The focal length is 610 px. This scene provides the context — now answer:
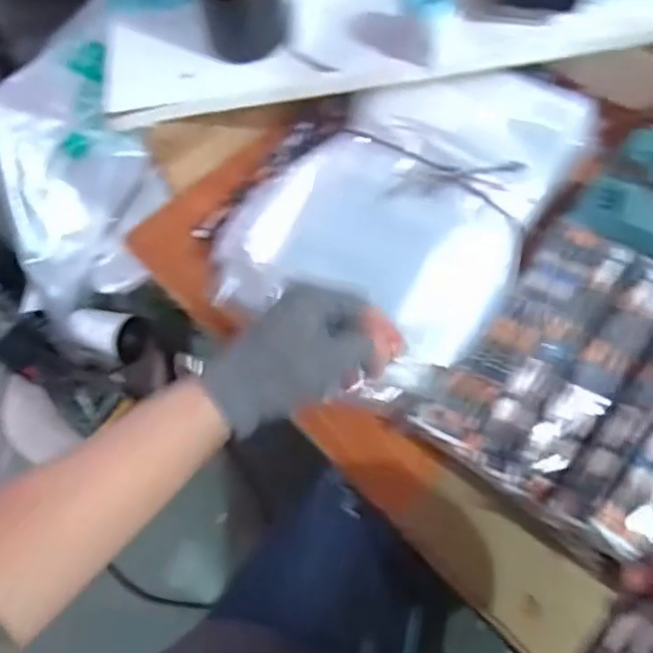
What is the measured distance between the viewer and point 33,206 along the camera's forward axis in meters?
0.91

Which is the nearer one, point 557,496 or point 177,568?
point 557,496

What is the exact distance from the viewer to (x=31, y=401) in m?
1.01

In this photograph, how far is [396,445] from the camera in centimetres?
50.8

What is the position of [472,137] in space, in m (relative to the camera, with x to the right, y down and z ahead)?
(0.153, -0.199, 0.633)

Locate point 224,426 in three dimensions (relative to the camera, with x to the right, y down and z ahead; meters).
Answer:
(-0.060, 0.057, 0.363)

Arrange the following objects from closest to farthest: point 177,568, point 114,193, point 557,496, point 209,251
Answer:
point 557,496, point 209,251, point 114,193, point 177,568

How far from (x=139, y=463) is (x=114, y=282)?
578 millimetres

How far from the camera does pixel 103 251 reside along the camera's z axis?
84.4 cm

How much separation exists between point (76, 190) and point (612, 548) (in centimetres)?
84.5

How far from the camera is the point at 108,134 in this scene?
0.90m

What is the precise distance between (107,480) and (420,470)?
0.25m

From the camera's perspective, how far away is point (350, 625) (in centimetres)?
49.0

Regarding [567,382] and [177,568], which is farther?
[177,568]

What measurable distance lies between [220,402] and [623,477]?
0.926ft

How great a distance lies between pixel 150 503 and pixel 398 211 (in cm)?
31.0

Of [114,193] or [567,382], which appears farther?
[114,193]

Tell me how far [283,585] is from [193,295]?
26.1 centimetres

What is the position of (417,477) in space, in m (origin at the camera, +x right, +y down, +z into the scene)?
(0.070, 0.116, 0.498)

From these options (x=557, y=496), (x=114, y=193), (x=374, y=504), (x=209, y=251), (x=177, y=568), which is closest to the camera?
(x=557, y=496)

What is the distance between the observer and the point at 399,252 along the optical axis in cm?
52.3

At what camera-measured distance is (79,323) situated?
814 millimetres

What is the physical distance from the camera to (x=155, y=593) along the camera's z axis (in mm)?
971
